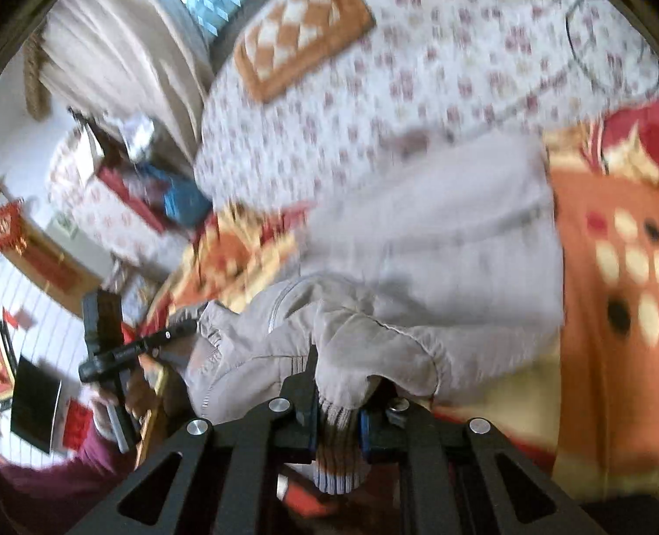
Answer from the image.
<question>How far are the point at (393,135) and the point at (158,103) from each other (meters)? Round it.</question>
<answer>It's about 0.99 meters.</answer>
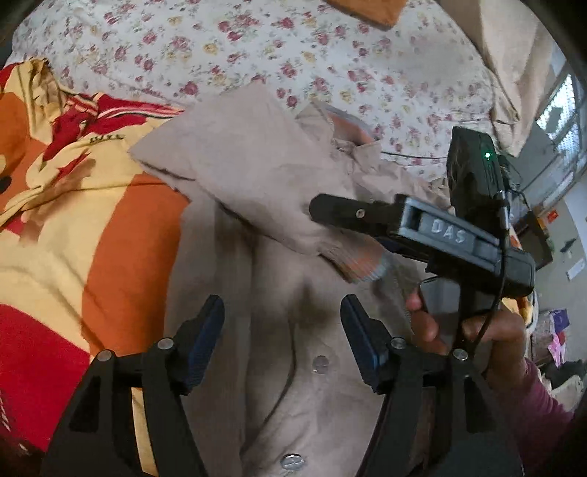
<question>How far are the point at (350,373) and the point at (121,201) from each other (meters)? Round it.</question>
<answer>It's about 0.25 meters.</answer>
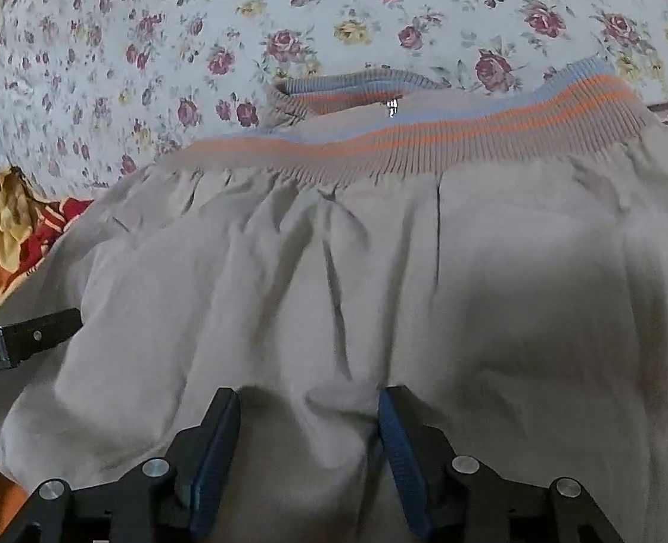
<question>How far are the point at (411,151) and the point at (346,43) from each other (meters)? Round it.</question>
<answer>It's about 0.12 meters.</answer>
